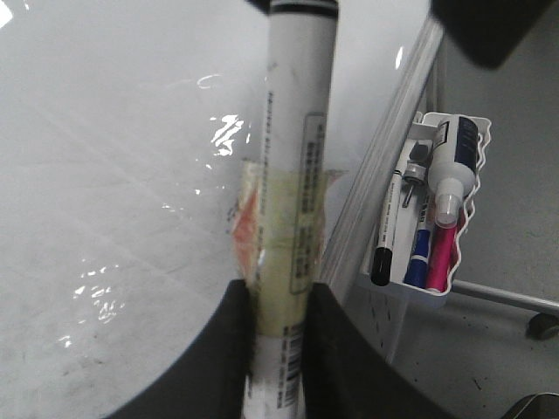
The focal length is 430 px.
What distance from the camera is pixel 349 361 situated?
0.078 meters

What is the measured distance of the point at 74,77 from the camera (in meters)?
0.187

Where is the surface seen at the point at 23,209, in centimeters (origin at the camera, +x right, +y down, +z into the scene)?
(-9.5, 0.7, 16.1)

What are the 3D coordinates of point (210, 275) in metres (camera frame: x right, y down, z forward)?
(-0.031, 0.037, 0.190)

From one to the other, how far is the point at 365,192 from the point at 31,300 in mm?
174

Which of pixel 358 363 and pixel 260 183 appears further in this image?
pixel 260 183

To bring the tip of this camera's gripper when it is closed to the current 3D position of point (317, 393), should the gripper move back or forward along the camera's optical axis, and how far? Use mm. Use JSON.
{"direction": "back", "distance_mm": 28}

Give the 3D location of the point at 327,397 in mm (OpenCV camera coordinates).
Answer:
(8, 36, 77)

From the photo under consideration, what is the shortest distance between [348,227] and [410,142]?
27.1 centimetres

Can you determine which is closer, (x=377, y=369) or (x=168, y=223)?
(x=377, y=369)

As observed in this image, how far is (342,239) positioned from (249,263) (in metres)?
0.130

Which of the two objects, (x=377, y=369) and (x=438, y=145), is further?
(x=438, y=145)

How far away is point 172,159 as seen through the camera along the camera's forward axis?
0.653ft

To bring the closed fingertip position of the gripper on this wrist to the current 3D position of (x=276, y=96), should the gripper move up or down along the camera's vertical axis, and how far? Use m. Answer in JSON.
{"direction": "up", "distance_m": 0.053}

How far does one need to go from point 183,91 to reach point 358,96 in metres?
0.122

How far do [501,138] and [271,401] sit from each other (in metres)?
1.492

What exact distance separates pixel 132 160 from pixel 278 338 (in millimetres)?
117

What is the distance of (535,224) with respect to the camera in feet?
4.064

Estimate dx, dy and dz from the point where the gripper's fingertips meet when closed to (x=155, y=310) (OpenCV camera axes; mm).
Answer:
(-50, 15, 58)

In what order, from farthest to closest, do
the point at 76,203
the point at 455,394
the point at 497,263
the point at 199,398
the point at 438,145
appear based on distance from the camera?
the point at 497,263 > the point at 455,394 > the point at 438,145 > the point at 76,203 > the point at 199,398

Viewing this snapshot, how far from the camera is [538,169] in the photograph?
132.3 cm

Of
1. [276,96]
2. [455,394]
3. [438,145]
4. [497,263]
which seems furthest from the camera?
[497,263]

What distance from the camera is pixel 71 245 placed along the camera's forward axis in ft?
0.544

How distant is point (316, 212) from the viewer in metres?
0.099

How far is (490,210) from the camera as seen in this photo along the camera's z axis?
1275 millimetres

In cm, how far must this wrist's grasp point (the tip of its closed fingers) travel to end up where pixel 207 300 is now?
7.8

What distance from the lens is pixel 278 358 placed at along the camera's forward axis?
10.6 cm
